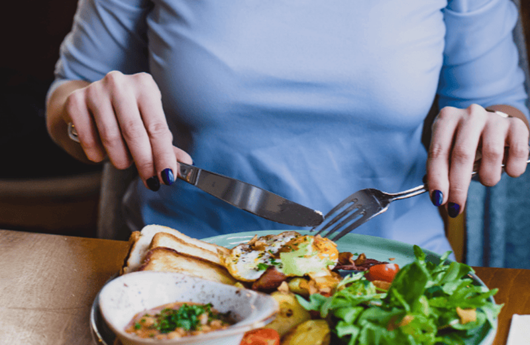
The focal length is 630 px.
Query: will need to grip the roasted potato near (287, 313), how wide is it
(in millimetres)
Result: Around 30 millimeters
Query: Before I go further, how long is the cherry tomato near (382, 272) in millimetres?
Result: Around 27 millimeters
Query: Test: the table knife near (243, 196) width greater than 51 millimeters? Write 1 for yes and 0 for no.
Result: 0
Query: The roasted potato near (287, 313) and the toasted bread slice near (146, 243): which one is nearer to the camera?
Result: The roasted potato
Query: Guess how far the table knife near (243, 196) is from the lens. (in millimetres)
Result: Around 538 millimeters
